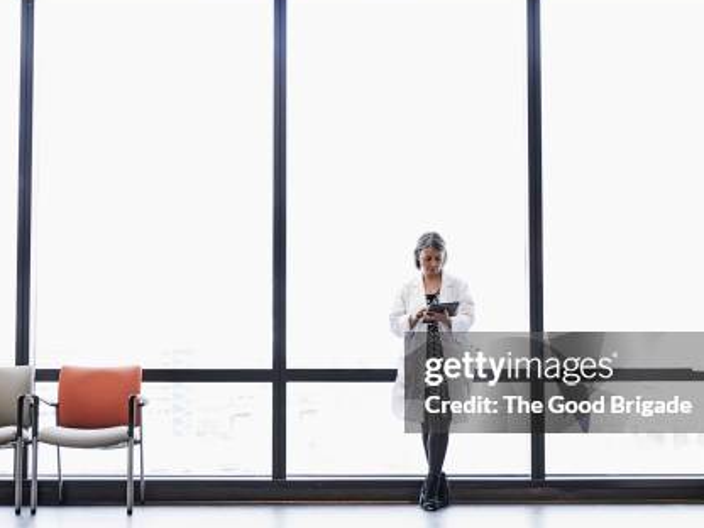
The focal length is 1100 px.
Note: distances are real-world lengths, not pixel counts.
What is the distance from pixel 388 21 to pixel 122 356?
2640 millimetres

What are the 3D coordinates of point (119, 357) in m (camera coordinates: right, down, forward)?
(-1.41, 0.57, 6.63)

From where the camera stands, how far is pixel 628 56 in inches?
273

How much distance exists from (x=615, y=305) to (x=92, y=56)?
11.7ft

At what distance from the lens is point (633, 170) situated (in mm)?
6879

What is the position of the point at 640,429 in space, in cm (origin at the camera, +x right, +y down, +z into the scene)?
(176, 101, 681)

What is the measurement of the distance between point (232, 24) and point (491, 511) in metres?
3.31

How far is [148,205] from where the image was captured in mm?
6741

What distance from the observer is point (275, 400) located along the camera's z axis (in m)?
6.61

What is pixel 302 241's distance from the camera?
6.76 m

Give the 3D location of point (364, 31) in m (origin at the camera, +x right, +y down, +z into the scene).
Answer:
(0.08, -1.45, 6.89)

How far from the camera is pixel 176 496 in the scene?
648 centimetres

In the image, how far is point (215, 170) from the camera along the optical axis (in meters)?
6.77

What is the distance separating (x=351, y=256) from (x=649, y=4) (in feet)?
8.00

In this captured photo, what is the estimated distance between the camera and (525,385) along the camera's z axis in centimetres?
679

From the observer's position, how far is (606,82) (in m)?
6.91

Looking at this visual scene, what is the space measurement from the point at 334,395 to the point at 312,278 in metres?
0.72

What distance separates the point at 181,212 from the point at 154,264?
1.19 feet
